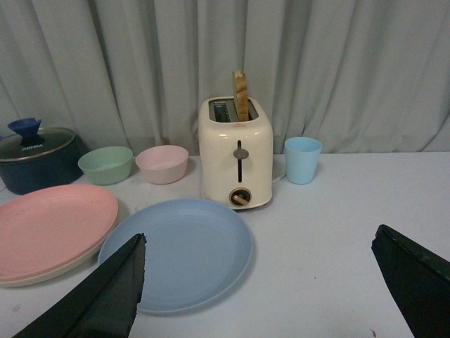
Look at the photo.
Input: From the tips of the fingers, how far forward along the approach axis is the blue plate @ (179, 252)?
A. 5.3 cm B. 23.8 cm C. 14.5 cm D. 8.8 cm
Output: B
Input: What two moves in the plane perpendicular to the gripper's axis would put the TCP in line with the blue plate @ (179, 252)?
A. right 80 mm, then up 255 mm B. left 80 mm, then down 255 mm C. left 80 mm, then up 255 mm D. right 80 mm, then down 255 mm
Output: B
